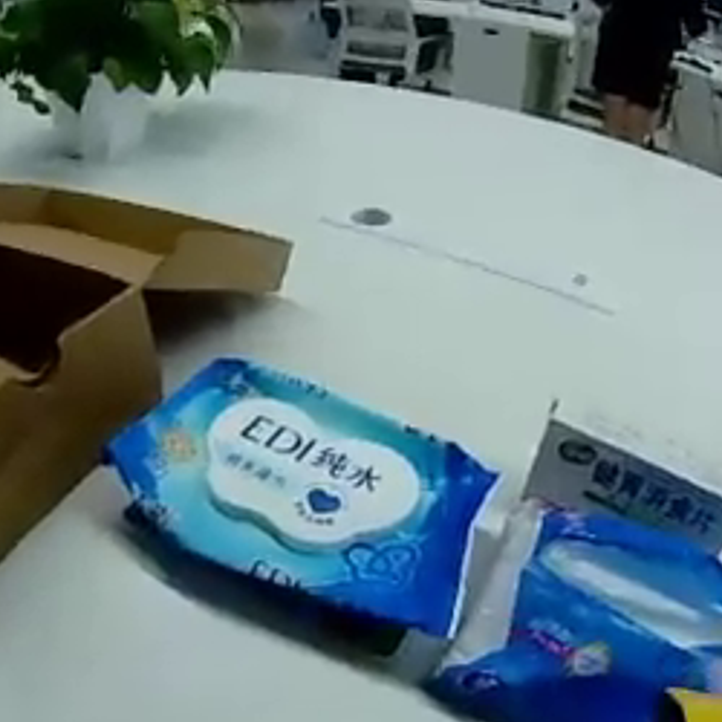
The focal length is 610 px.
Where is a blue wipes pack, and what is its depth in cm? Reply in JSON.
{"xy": [272, 477], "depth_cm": 29.0}
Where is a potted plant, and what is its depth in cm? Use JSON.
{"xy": [85, 44], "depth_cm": 61.7}
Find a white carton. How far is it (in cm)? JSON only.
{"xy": [599, 463], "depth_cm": 27.5}
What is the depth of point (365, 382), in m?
0.396
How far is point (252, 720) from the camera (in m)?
0.242
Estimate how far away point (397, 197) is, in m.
0.614
